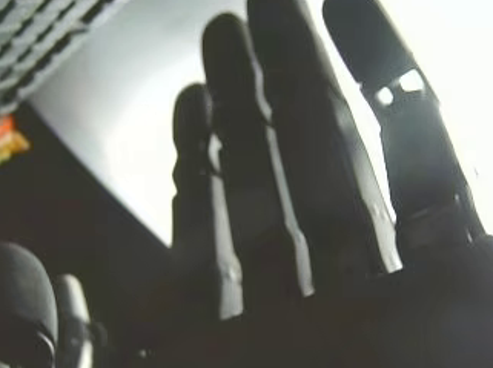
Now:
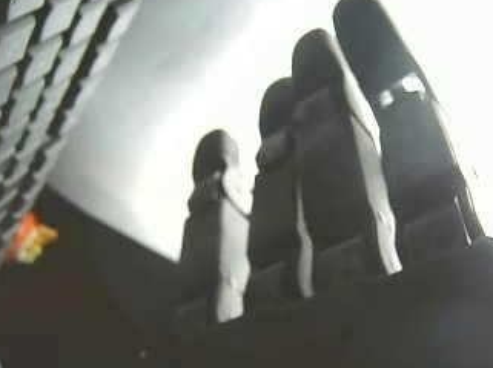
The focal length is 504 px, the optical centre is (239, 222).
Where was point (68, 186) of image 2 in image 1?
[49, 109]
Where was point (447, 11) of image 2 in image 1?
[430, 55]
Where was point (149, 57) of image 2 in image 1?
[167, 11]
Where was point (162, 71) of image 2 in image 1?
[173, 27]
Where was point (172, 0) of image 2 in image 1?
out of view
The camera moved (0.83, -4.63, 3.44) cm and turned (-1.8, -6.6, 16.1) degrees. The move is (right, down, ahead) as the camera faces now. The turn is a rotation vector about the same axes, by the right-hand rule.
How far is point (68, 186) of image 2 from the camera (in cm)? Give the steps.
Same point in image 1: (49, 109)
Lens distortion: small
Without the rotation = (49, 109) rotated by (1.8, 6.6, -16.1) degrees = (86, 145)
Shift in y = 145 − 186 = -41 px
Pixels from centre = 145 − 222 = -77 px
Depth = (focal length × move down − pixels from centre × move ahead) ÷ shift = (504 × (-4.63) − (-77) × 3.44) ÷ (-41) = (-2333.52 − (-264.88)) ÷ (-41) = -2068.64 ÷ (-41) = 50.5 cm
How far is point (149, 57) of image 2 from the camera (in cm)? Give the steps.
Same point in image 1: (167, 11)
Lens distortion: small
Without the rotation = (167, 11) rotated by (1.8, 6.6, -16.1) degrees = (167, 16)
Shift in y = 16 − 57 = -41 px
Pixels from centre = 16 − 222 = -206 px
Depth = (focal length × move down − pixels from centre × move ahead) ÷ shift = (504 × (-4.63) − (-206) × 3.44) ÷ (-41) = (-2333.52 − (-708.64)) ÷ (-41) = -1624.88 ÷ (-41) = 39.6 cm
